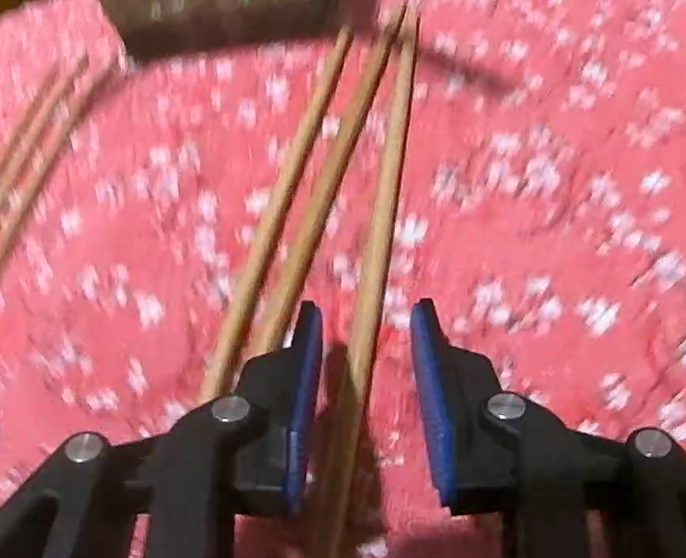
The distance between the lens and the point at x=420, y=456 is 4.8 in.
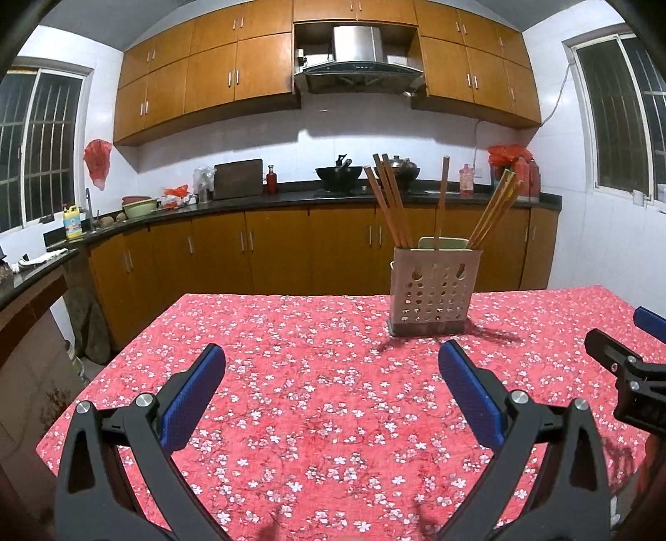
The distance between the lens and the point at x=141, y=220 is 53.6 in.
